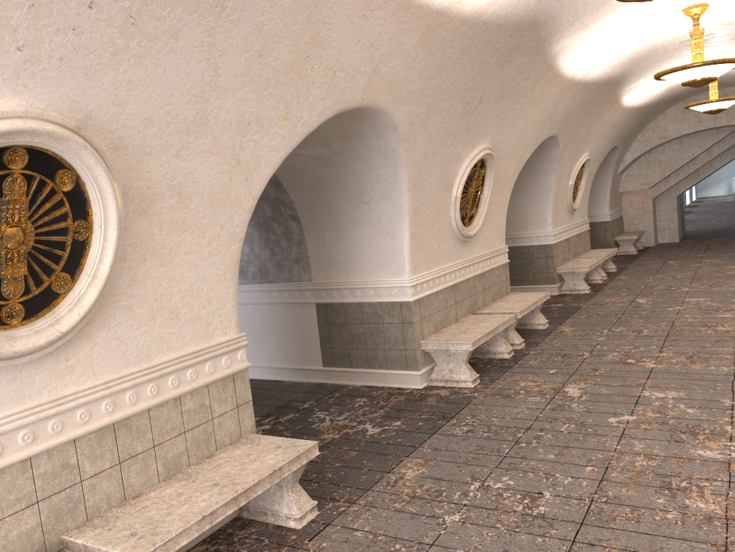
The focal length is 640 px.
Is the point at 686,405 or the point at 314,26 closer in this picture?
the point at 314,26

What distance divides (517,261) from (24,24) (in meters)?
10.7

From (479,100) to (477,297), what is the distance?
2747 millimetres

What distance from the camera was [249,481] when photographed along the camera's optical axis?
3.76 m

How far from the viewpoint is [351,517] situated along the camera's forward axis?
13.9 feet

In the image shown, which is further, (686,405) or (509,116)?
(509,116)

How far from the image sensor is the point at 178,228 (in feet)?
13.0

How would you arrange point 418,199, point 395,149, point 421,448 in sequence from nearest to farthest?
point 421,448 < point 395,149 < point 418,199

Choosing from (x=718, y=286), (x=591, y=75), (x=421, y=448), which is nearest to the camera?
(x=421, y=448)

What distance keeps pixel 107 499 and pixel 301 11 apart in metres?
3.06

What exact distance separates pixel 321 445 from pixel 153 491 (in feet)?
6.75

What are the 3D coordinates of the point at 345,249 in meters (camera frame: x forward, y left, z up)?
(7.24, 0.25, 0.31)

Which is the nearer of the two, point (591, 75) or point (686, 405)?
point (686, 405)

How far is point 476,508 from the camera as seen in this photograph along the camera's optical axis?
4.18 metres

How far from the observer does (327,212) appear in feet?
23.5

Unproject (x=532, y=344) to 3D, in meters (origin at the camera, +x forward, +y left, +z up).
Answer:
(8.43, -2.19, -0.91)

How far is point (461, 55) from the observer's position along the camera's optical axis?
588cm

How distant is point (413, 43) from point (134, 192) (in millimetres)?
2659

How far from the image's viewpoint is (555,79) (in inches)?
328

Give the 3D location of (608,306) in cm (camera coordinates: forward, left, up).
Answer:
(1044, -395, -50)

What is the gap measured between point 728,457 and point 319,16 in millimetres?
4125

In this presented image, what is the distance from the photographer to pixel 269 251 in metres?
7.79

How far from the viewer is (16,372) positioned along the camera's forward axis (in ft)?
10.4
